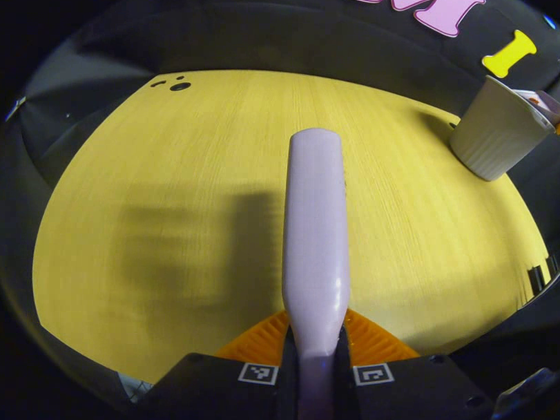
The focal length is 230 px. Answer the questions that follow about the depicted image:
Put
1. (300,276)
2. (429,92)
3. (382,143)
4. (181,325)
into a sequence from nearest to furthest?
1. (300,276)
2. (181,325)
3. (382,143)
4. (429,92)

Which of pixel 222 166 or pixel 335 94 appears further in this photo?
pixel 335 94

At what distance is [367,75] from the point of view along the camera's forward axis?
50.0 cm

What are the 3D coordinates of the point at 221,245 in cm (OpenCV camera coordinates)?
(-6.0, 4.1, 21.8)

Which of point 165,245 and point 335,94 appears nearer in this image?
point 165,245

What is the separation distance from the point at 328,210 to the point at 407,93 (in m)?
0.702

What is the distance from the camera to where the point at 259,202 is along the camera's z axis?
253 millimetres

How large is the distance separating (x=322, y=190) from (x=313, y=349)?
98 millimetres

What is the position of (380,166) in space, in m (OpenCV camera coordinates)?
(0.156, -0.080, 0.317)

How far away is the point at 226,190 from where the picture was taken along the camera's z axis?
26.0 centimetres

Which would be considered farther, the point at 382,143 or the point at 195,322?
the point at 382,143

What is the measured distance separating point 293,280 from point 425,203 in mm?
280

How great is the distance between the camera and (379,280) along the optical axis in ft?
0.687

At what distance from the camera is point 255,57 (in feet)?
1.555

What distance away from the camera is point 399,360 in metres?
0.061

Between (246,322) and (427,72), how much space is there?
31.40 inches

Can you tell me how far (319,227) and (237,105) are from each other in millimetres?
376

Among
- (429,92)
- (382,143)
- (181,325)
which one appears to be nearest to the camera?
(181,325)

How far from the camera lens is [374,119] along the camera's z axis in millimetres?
410

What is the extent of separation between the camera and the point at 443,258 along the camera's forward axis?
0.227m

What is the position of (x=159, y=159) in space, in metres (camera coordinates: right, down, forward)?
(-0.178, -0.082, 0.281)

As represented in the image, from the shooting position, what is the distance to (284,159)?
0.300 m

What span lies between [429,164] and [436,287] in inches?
10.48
